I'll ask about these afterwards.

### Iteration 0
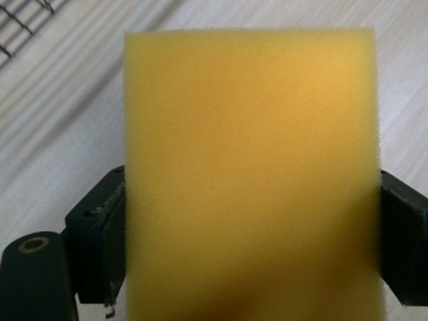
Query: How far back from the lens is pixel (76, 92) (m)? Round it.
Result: 0.13 m
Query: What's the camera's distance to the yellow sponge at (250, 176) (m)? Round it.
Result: 0.08 m
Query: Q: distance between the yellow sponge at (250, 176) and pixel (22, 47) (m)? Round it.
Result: 0.12 m
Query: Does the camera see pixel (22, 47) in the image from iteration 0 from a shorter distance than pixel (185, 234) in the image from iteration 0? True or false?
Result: false
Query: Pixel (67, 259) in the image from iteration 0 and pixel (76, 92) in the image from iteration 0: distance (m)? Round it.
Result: 0.09 m

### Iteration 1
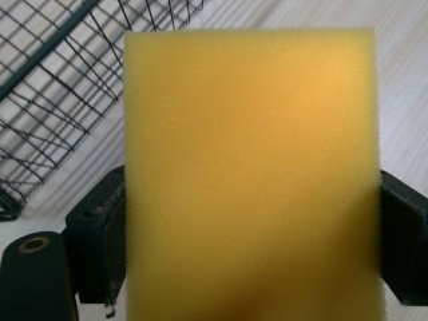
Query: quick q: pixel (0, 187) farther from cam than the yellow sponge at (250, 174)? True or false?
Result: true
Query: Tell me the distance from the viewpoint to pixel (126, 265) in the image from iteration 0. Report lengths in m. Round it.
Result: 0.08 m
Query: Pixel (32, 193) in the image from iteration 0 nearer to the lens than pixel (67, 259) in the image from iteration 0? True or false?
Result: false

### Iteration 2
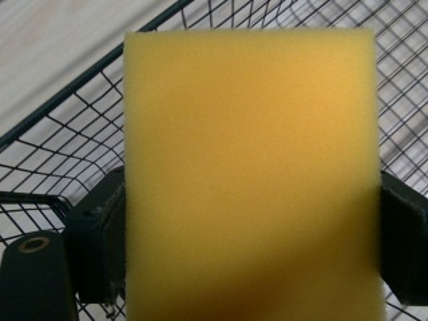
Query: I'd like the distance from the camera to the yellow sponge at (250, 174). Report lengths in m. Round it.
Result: 0.07 m
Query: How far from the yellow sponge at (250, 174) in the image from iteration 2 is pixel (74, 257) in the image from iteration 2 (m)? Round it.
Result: 0.05 m
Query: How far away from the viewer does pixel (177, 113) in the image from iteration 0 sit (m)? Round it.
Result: 0.08 m
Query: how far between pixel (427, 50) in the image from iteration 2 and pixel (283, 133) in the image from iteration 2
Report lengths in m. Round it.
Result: 0.17 m
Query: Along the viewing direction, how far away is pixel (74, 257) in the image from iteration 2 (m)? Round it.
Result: 0.07 m
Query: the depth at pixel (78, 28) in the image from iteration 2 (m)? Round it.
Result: 0.19 m
